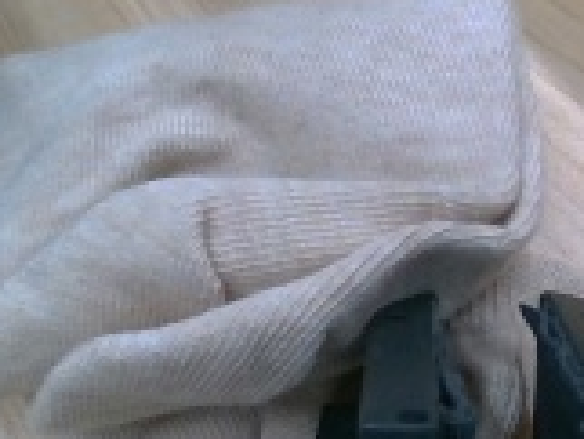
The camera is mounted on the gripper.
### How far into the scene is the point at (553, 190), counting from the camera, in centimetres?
14 cm

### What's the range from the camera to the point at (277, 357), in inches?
3 in

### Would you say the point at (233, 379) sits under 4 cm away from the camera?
No

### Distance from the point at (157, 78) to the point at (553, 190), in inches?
3 in

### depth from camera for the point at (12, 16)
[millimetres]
186 mm

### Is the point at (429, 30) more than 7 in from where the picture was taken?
No

